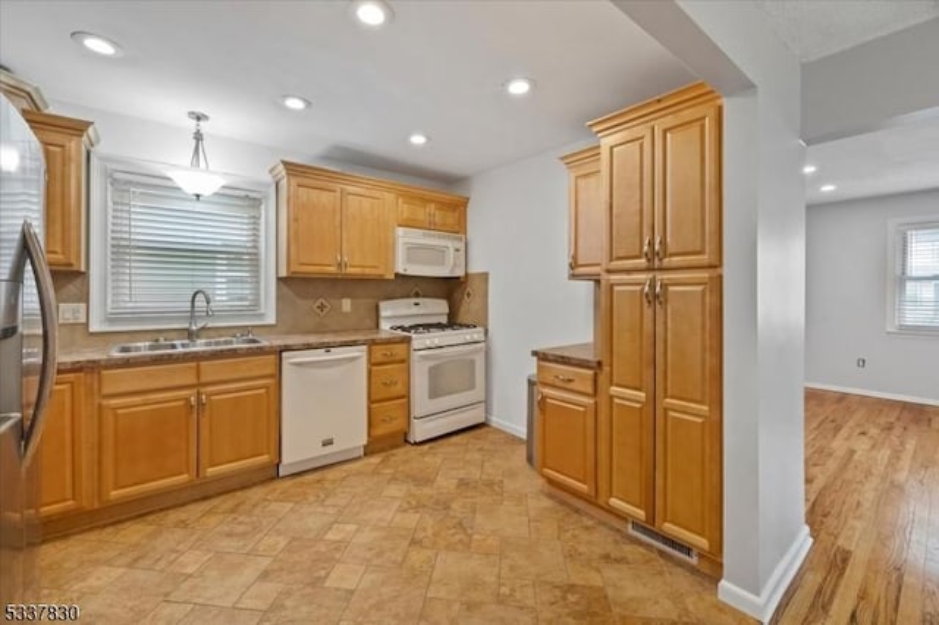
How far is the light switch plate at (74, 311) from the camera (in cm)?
265.6
